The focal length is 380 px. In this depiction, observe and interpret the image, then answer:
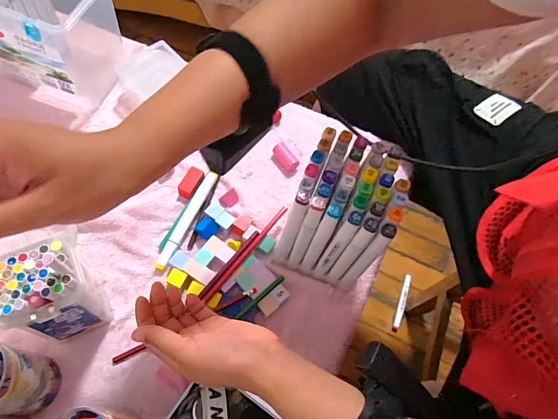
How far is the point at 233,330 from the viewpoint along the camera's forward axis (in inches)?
13.28

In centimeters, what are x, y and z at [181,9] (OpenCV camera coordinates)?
(-29.8, -58.2, 117.0)

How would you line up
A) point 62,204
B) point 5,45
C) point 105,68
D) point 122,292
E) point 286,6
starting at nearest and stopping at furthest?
1. point 62,204
2. point 286,6
3. point 122,292
4. point 5,45
5. point 105,68

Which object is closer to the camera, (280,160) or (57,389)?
(57,389)

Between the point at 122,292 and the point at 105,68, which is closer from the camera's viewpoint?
the point at 122,292

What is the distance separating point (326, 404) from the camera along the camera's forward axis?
0.294 m

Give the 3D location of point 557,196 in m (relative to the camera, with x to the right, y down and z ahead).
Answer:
(0.234, -0.007, 0.364)

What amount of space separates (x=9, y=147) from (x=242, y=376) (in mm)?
231

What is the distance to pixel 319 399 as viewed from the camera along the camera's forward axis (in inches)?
11.63

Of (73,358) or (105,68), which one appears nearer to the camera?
(73,358)

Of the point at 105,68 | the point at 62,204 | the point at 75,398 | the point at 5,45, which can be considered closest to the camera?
the point at 62,204

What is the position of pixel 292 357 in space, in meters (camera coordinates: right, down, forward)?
(0.010, 0.129, 0.319)

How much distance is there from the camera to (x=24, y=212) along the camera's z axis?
0.626 feet

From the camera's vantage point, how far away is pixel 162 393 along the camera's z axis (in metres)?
0.389

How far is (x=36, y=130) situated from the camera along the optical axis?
19.9 centimetres

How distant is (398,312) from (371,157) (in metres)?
0.690

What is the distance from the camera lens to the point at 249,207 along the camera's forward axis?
1.726 ft

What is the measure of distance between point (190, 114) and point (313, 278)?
287mm

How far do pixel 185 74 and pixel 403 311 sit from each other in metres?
0.870

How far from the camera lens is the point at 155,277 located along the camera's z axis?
1.520 feet

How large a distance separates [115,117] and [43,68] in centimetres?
11.6

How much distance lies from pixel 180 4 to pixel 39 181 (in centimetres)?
113.3

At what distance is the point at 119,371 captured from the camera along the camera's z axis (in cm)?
39.9
